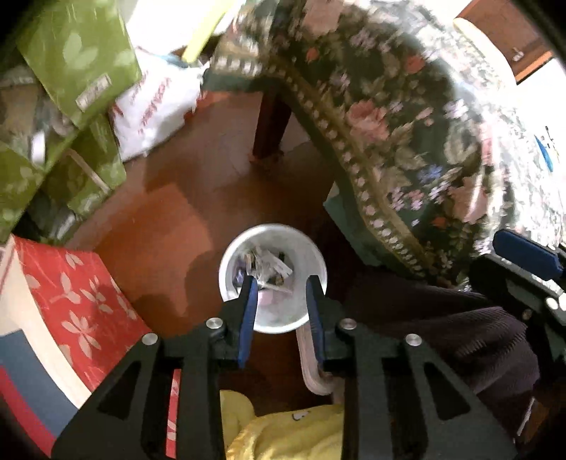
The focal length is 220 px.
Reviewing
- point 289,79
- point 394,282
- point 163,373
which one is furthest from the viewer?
point 394,282

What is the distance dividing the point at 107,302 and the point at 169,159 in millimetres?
420

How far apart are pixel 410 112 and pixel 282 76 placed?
7.72 inches

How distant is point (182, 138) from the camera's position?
0.564 metres

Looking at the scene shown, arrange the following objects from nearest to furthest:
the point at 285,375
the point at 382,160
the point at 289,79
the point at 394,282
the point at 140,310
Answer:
the point at 382,160 < the point at 289,79 < the point at 394,282 < the point at 140,310 < the point at 285,375

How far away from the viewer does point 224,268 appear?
0.342 metres

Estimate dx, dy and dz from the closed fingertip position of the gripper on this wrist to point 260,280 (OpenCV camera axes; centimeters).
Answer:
(-5.4, 8.9, 37.8)

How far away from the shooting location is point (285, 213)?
23.20 inches

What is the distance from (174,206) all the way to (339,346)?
0.560 m

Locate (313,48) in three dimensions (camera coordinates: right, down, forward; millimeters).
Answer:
(36, -215, 192)

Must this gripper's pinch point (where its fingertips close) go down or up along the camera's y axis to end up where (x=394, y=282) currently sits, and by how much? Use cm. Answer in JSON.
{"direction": "down", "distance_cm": 4.8}

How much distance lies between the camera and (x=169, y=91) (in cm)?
42.2

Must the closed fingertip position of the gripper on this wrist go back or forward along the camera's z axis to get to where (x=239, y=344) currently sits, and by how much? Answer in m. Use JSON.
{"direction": "back", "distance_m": 0.061}

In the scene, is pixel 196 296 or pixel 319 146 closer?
pixel 319 146

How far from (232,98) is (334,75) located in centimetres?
55.2

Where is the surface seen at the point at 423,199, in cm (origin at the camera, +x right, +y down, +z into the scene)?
(15.1, -3.1, 19.7)

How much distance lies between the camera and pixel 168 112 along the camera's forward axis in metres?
0.474

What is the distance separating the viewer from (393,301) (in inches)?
10.96

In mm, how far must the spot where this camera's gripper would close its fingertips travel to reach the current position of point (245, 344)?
59

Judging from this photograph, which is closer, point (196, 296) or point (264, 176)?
point (196, 296)

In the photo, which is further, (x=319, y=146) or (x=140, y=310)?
(x=140, y=310)

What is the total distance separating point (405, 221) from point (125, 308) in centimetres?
59.6

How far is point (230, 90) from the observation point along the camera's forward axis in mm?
243

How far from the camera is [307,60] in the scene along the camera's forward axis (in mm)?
211

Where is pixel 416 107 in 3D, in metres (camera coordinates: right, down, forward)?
(0.131, -0.118, 0.159)

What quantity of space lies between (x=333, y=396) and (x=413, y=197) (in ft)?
1.506

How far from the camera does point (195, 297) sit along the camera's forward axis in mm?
495
